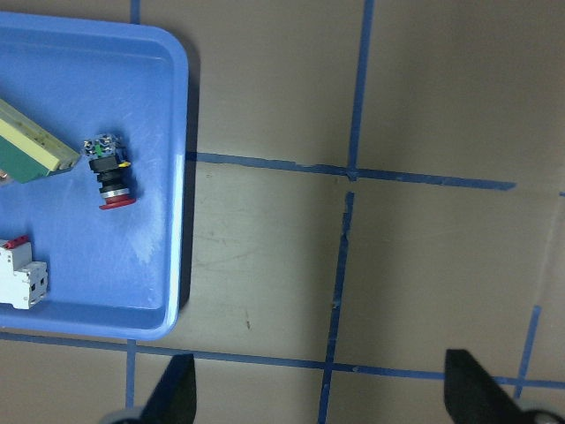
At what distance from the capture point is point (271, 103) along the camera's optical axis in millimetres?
438

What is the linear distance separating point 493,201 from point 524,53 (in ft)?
0.524

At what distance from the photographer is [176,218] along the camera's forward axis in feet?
1.430

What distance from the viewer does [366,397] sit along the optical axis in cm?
51.2

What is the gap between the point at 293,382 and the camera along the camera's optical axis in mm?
507

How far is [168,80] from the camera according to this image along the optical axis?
0.430 metres

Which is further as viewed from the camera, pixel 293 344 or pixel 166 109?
pixel 293 344

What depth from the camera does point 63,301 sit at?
1.579 ft

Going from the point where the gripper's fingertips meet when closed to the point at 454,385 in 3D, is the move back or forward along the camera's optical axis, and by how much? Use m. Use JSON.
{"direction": "back", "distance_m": 0.023}

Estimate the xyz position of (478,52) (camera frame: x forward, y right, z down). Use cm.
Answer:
(42.9, 20.3, -16.9)

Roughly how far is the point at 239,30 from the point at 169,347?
370 millimetres

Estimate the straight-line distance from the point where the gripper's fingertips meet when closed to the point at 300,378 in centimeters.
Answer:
37.5

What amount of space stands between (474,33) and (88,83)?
40.8 cm

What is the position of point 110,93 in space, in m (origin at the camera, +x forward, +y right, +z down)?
(0.434, -0.185, -0.128)

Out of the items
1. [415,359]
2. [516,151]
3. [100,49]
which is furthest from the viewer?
[415,359]

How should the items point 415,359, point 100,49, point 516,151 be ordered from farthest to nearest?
point 415,359 > point 516,151 > point 100,49

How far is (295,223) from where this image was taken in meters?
0.465

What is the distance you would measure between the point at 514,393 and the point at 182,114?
520 millimetres

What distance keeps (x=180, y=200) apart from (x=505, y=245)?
370 mm

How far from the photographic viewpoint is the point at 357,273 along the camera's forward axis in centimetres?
47.8

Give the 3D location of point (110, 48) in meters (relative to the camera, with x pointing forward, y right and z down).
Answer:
(0.418, -0.178, -0.169)

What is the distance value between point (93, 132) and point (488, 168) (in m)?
0.435

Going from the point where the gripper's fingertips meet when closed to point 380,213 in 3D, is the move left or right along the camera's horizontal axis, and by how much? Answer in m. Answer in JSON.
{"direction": "right", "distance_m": 0.096}

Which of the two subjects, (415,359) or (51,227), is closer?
(51,227)

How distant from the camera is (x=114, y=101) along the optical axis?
0.436 metres

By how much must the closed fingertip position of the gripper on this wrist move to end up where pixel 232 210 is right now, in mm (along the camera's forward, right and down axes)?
(302, -72, -61)
